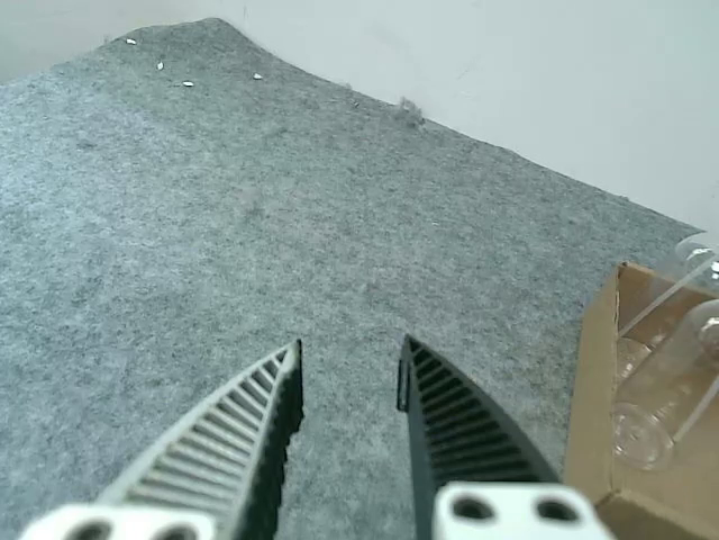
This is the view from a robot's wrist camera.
camera range to pixel <533, 62> ... 44.8 centimetres
pixel <80, 236> z distance from camera ... 27.9 centimetres
pixel <221, 268>/pixel <51, 442> farther from lens ... pixel <221, 268>
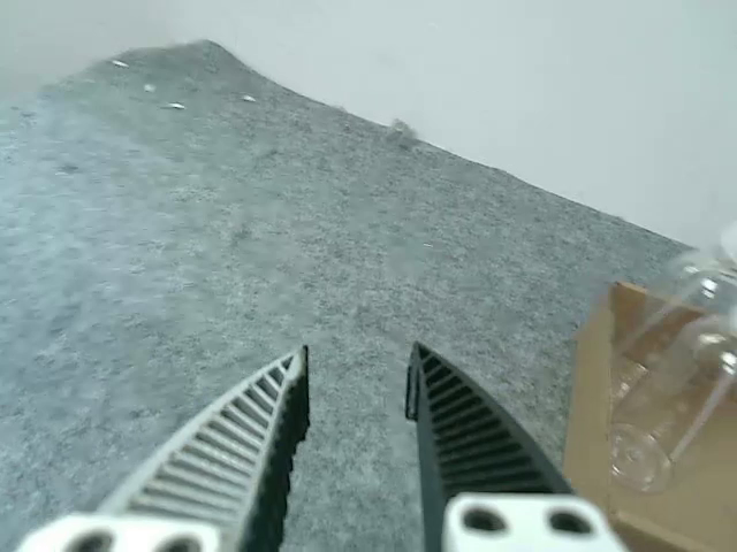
camera range to pixel <363, 329> ... 27.3 centimetres
pixel <487, 122> z distance from camera ... 49.2 centimetres
pixel <700, 491>/pixel <354, 23> farther from lens ... pixel <354, 23>
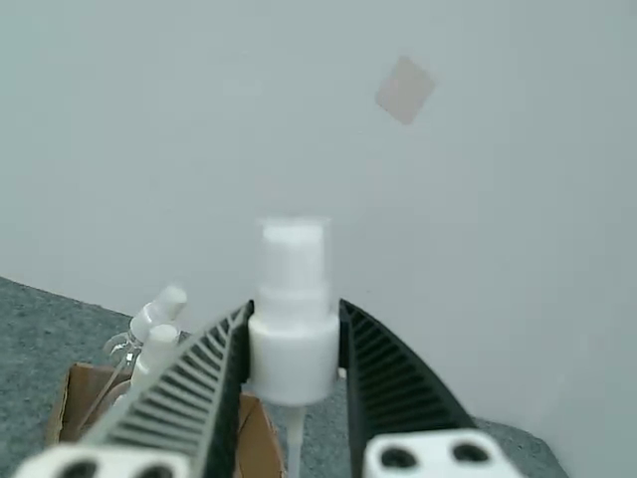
camera range to pixel <21, 429> ... 36.4 centimetres
pixel <276, 319> z distance from camera ... 11.8 centimetres
pixel <25, 26>/pixel <2, 412> farther from lens ... pixel <25, 26>
